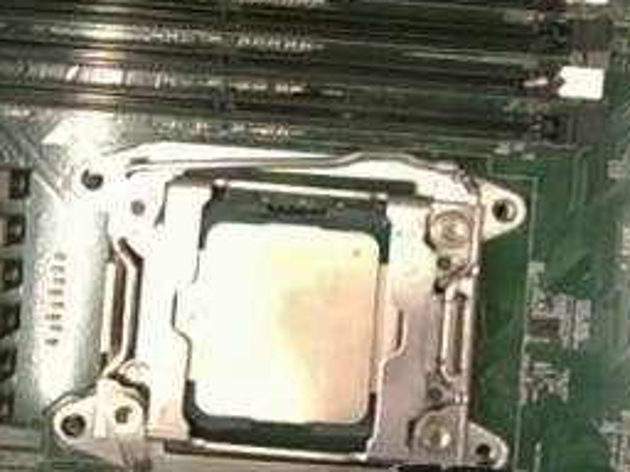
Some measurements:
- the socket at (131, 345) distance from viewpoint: 227 mm.
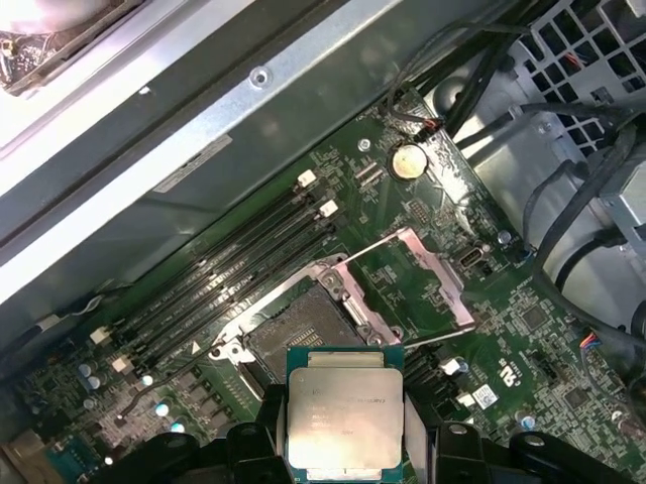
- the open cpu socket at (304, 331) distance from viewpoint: 242 mm.
